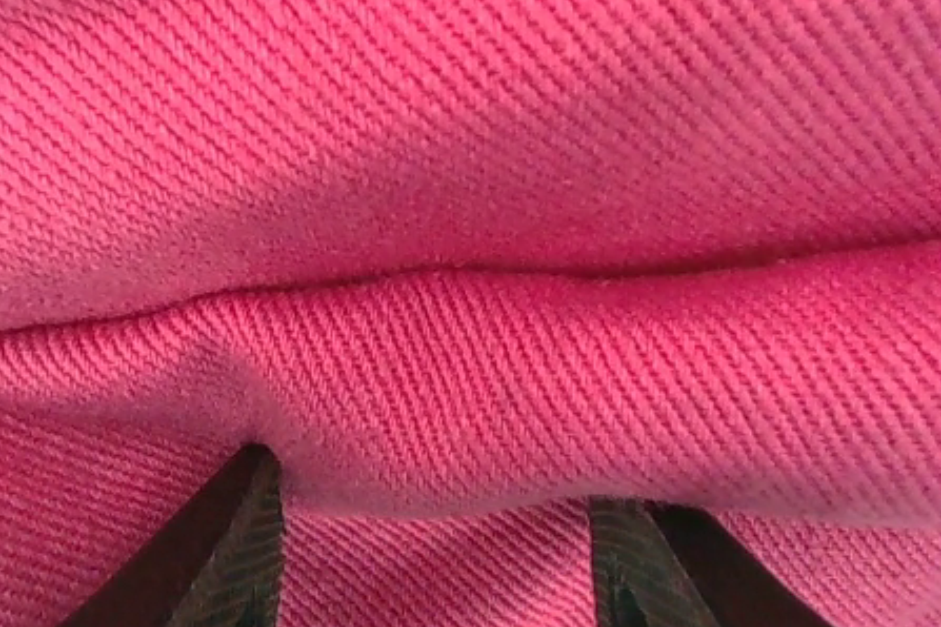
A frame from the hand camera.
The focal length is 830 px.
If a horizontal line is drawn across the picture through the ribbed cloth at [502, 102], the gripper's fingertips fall below it.
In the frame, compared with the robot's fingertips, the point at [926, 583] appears lower.
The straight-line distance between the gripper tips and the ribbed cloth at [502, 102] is 0.05m.
